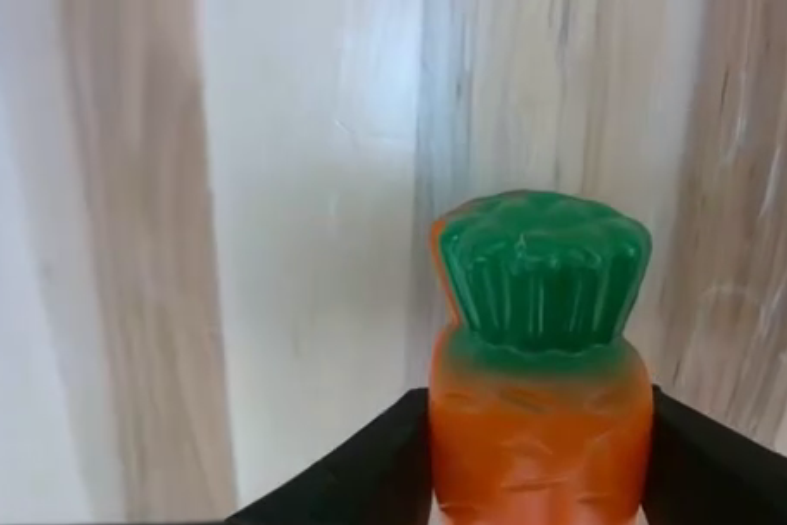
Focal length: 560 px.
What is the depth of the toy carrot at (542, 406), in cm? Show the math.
Real span ~ 3.6 cm
Endpoints: (430, 406), (651, 406)
Apparent span = 651 - 430 = 221 px
Depth = focal length * real span / apparent span = 560 * 3.6 / 221 = 9.1 cm
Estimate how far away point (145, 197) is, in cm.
12.1
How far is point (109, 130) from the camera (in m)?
0.116
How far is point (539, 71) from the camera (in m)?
0.106
